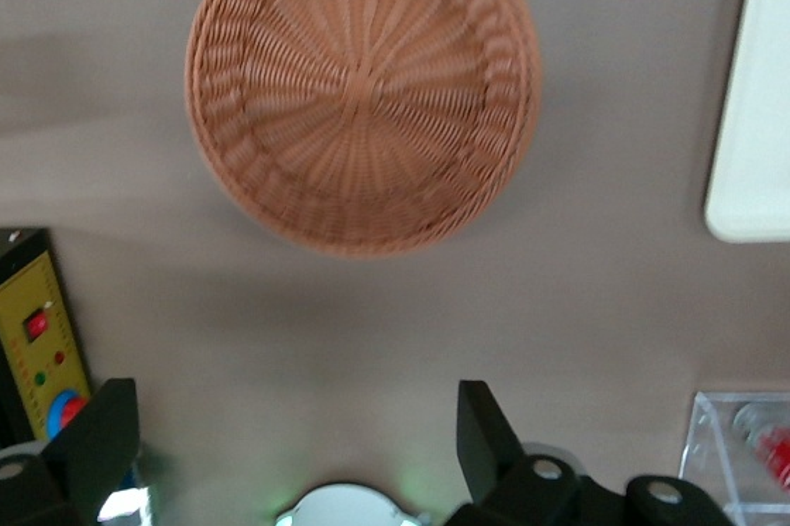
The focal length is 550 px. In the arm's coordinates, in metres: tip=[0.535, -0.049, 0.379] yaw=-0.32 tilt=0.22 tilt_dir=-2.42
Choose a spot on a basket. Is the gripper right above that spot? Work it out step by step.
Basket: pixel (363, 75)
Spot straight below the gripper: (370, 132)
Offset right in the image: about -0.007 m
Offset up in the image: about 0.053 m
Image right, in the arm's axes = (cos(yaw), sin(yaw)) = (cos(-0.32), sin(-0.32)) = (0.949, -0.315)
Image up, in the arm's axes = (-sin(yaw), cos(yaw)) = (0.315, 0.949)
Move = offset right * image right + offset up * image up = -0.007 * (0.949, -0.315) + 0.053 * (0.315, 0.949) = (0.010, 0.053) m
Goal = tip + move = (0.535, -0.049) + (0.010, 0.053) = (0.545, 0.004) m
Distance to move = sqrt(0.010^2 + 0.053^2) = 0.054 m
Lined up (within 0.02 m)? 0.054 >= 0.02, so no
